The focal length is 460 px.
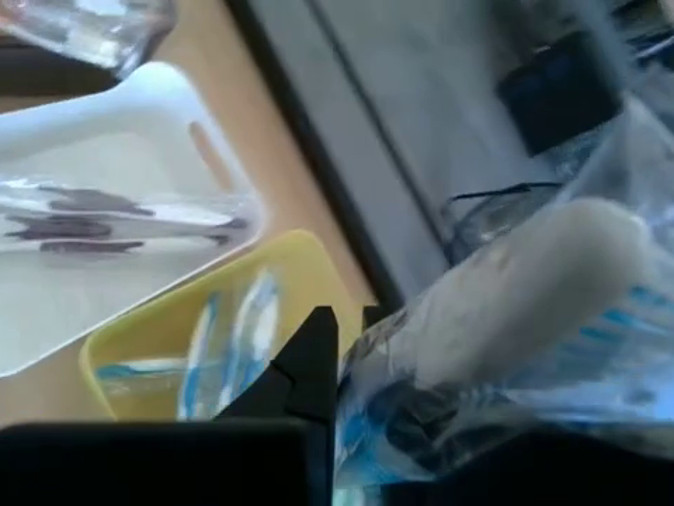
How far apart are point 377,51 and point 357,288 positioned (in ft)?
6.154

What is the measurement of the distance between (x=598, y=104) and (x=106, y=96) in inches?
101.29

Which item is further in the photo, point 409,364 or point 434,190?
point 434,190

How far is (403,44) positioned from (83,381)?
2265mm

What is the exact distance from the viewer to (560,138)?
2.506 metres

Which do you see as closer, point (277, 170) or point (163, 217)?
point (163, 217)

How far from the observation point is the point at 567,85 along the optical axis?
2.377 metres

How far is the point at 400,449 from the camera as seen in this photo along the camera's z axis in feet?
0.241

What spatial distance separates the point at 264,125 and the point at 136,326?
9.10 inches

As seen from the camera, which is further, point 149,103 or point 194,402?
point 149,103

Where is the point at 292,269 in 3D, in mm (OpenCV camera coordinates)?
(-35, 13, 355)

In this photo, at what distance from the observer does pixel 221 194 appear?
32.7cm

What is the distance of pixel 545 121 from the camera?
251.6cm

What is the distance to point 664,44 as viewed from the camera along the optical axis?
2297 mm

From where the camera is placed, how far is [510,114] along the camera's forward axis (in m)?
2.638

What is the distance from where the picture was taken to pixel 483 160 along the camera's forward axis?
2.328 m

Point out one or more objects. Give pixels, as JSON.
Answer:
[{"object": "wrapped toothbrush", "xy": [534, 304]}]

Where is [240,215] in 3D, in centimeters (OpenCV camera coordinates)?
(-6.5, -2.5, 30.6)
